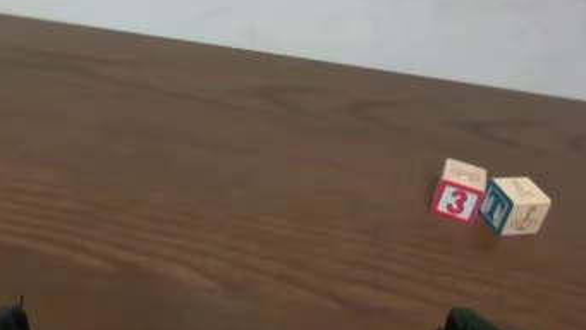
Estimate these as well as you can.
<question>Before I pick it up, is the lettered block located at (459, 195) wider than 7cm? Reply YES or NO.</question>
<answer>NO.</answer>
<question>How far is the lettered block located at (459, 195) from where the picture was taken? Tell me briefly.</question>
<answer>38.7cm.</answer>
